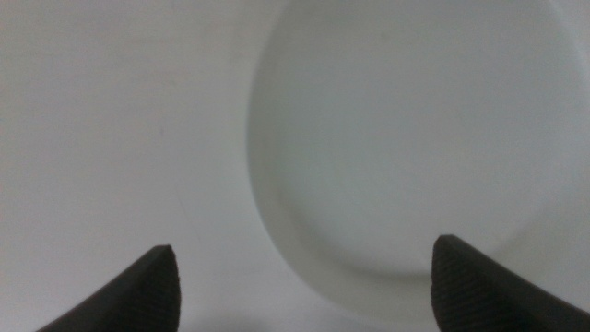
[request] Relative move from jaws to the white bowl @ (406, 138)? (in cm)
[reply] right: 4.7 centimetres / up: 1.6 centimetres / forward: 8.2 centimetres
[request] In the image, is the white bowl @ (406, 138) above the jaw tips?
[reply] yes
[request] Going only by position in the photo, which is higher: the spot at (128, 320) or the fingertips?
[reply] the fingertips
